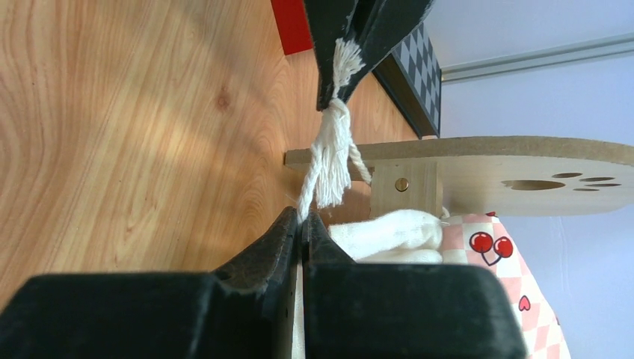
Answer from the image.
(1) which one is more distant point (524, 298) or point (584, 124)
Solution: point (584, 124)
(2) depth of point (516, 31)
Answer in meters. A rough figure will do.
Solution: 0.62
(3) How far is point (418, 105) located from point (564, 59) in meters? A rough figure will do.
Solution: 0.39
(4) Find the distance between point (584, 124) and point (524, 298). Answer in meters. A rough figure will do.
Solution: 0.60
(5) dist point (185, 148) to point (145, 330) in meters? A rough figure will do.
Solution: 0.17
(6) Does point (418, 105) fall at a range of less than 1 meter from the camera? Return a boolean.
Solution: true
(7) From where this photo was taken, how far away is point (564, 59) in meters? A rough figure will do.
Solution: 0.65
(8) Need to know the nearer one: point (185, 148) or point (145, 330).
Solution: point (145, 330)
